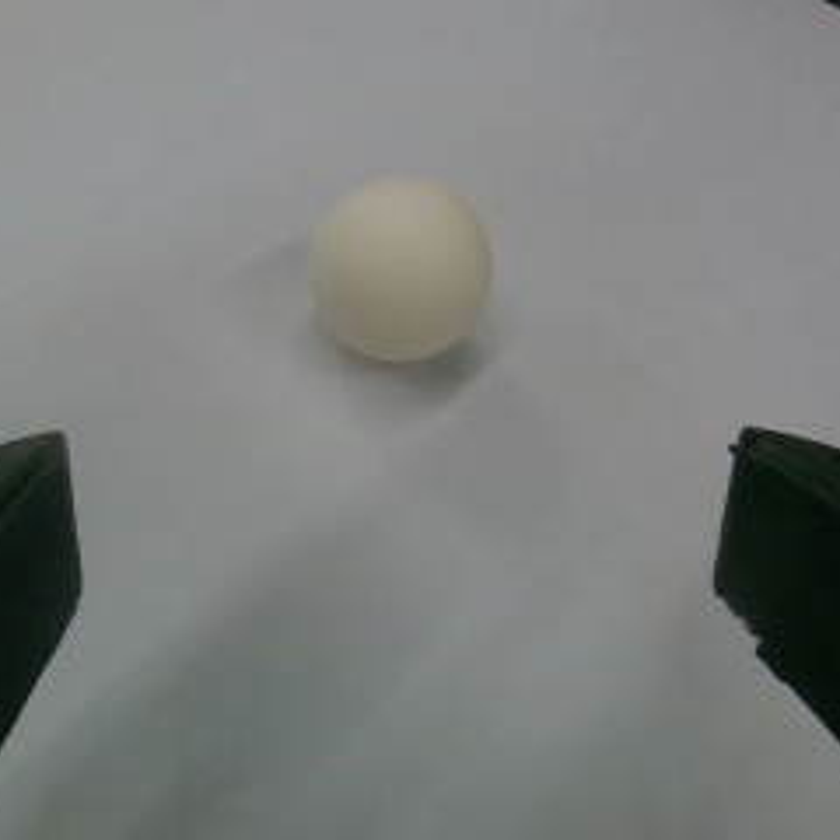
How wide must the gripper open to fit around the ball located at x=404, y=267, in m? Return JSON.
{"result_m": 0.038}
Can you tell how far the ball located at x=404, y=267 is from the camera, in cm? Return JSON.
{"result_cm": 15.2}
